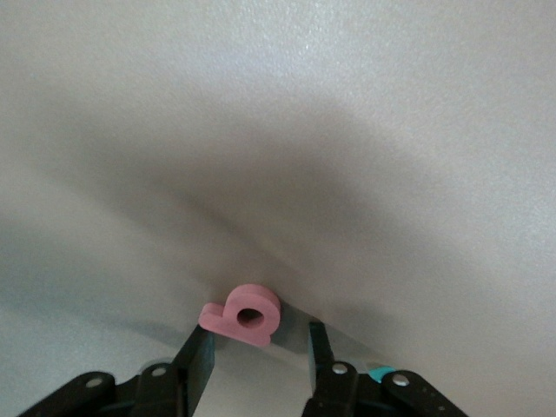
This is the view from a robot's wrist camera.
In camera coordinates, pixel (428, 88) has a depth of 12 cm.
Measured from the camera, pixel (352, 215) is 13 cm away.
The segment joining pixel (277, 115) and pixel (543, 23) has a length of 9 cm.
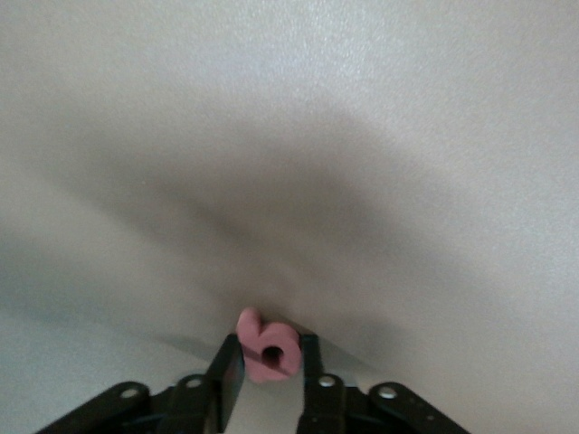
In camera coordinates, pixel (354, 420) has a depth of 11 cm.
Measured from the camera, pixel (234, 334) is 15 cm away.
The segment joining pixel (377, 125) and pixel (88, 387) has a length of 17 cm.
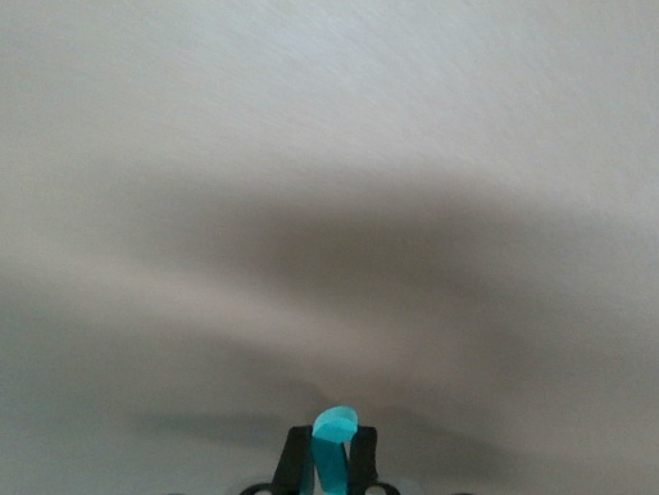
In camera coordinates, pixel (164, 367) has a depth of 17 cm.
Measured from the camera, pixel (490, 355) is 16 cm away.
The segment joining pixel (490, 355) and pixel (657, 83) has a length of 9 cm.
